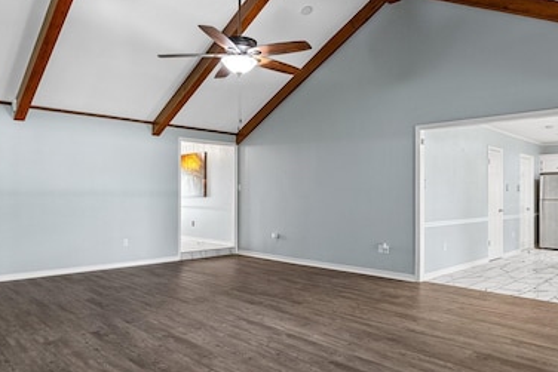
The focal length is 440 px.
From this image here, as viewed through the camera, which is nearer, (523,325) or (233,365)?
(233,365)

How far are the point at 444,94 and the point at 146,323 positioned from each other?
4.51 m

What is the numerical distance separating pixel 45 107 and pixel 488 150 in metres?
7.42

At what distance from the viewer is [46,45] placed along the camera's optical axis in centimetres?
501

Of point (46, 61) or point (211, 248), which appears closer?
point (46, 61)

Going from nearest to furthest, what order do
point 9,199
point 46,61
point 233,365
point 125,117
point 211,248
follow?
1. point 233,365
2. point 46,61
3. point 9,199
4. point 125,117
5. point 211,248

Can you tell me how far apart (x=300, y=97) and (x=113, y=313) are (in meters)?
4.69

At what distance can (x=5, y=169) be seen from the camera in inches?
243

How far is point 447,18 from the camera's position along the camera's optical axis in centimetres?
559

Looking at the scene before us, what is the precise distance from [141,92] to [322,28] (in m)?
2.92

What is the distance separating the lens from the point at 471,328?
396 cm

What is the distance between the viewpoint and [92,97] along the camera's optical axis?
654 cm

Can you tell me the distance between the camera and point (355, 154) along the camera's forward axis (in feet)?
22.1

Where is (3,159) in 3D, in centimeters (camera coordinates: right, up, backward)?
(-384, 37, -617)

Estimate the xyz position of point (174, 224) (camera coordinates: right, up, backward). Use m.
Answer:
(-1.89, -0.70, -7.93)

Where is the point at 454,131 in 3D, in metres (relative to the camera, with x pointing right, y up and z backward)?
(2.78, 0.86, -6.84)

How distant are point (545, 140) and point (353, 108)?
5.61m

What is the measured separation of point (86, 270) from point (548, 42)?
692cm

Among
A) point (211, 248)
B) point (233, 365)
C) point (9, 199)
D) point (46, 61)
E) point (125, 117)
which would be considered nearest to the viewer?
point (233, 365)

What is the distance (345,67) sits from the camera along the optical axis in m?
6.86

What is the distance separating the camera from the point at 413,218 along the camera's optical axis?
6014 millimetres

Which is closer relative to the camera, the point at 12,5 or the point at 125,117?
the point at 12,5

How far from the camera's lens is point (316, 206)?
7.29 m
